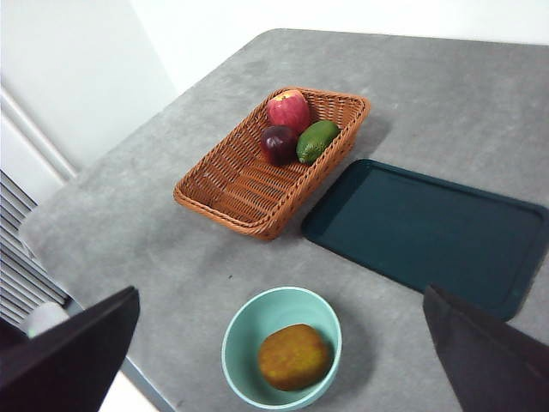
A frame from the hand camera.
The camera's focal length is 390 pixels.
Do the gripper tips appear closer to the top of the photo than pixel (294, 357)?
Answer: Yes.
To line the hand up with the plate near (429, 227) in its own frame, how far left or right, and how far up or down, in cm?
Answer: 18.1 centimetres to the right; 12.7 centimetres down.
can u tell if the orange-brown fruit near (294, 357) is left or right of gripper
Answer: Right.
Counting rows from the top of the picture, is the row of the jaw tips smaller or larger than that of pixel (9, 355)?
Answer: Smaller.
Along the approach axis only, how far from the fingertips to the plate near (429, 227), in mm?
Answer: ~329 millimetres.
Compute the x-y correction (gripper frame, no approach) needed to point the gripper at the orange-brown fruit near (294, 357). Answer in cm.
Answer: 1.2 centimetres to the right; 20.2 centimetres down.
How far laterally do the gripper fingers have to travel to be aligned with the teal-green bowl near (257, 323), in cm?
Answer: 2.6 centimetres to the left.
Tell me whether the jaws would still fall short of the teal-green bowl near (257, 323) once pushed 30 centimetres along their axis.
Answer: No.
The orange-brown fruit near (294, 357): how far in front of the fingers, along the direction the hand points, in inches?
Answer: ~7.6 inches.
